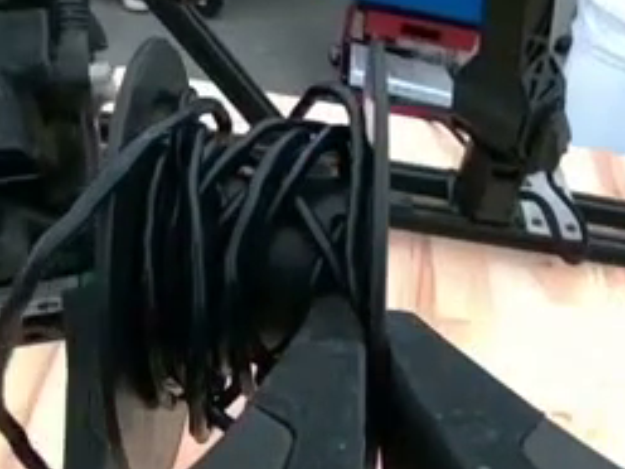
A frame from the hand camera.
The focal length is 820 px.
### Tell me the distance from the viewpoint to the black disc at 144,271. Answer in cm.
11.9

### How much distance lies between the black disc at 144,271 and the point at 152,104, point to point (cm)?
2.9

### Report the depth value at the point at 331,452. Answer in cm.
6.7

